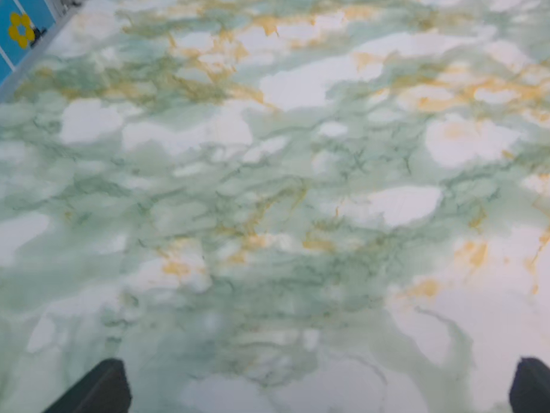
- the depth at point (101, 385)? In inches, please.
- Its depth is about 3.8 inches.
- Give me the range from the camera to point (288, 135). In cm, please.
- It's 25.4 centimetres away.
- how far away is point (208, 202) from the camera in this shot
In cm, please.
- About 23.2 centimetres from the camera.
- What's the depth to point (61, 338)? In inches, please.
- I'd say 7.9 inches.
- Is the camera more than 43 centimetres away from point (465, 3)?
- no
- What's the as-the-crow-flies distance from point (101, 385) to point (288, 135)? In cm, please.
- About 18.3 centimetres.
